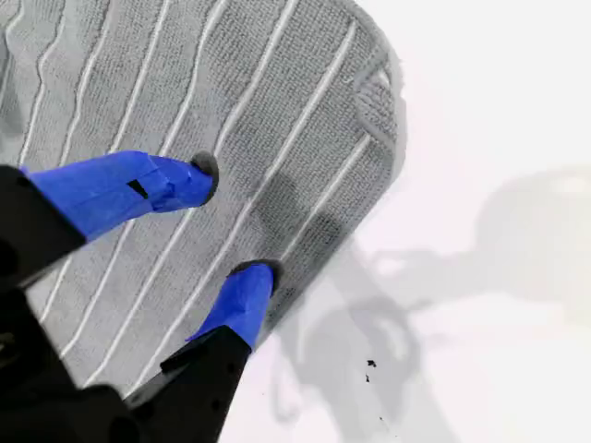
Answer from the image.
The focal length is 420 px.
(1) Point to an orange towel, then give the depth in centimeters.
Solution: Not in this picture
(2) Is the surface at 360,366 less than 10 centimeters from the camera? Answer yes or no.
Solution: No
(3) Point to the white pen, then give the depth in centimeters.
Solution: Not in this picture
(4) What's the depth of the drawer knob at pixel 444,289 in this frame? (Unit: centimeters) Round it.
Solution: Not found
